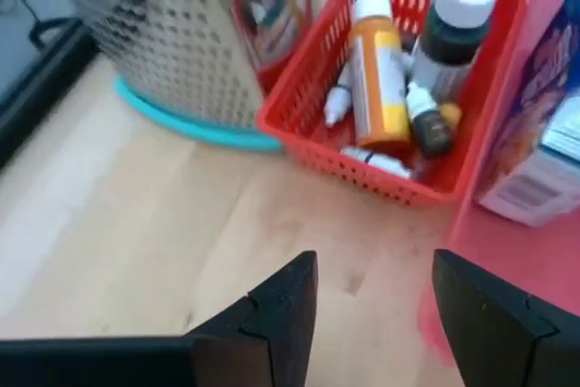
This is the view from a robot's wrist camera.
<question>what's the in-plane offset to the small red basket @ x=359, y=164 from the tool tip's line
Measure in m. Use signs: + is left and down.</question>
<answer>0.000, -0.010</answer>
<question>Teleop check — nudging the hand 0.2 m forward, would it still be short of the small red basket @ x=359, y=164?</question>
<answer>no</answer>
